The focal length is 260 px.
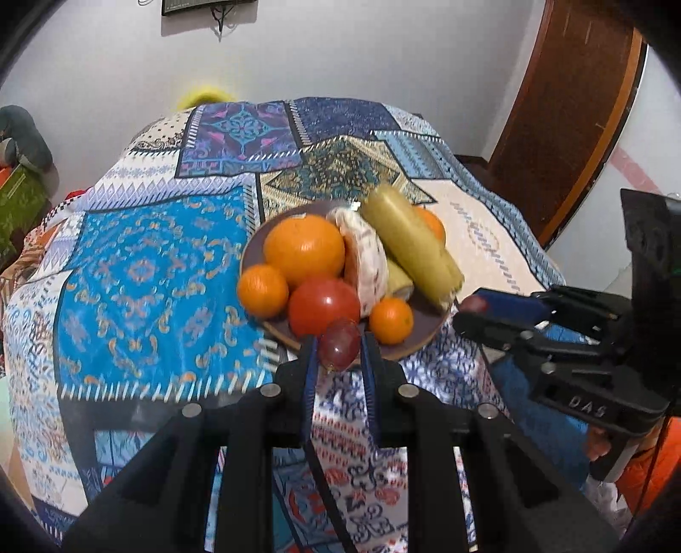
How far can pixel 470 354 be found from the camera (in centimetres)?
20.8

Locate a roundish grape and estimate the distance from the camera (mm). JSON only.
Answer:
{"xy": [339, 350], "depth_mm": 115}

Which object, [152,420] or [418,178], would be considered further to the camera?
[418,178]

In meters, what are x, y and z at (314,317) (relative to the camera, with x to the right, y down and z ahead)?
(-0.017, 0.027, 0.165)

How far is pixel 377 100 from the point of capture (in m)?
1.214

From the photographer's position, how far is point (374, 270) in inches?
7.29

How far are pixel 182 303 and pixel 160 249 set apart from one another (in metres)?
0.079

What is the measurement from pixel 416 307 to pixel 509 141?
2.129 m

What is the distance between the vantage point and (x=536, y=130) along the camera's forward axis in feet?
4.262

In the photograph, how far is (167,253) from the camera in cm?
22.2

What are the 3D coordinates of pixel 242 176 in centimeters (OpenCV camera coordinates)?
(-14.2, -14.0, 33.6)

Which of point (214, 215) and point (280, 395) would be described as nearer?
point (280, 395)

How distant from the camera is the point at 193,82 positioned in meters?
0.773

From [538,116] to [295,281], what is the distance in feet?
7.017

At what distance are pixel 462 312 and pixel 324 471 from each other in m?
0.137

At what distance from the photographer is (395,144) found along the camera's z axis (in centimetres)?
44.0

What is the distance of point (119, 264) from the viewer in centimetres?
19.0

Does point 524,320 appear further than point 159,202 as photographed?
No
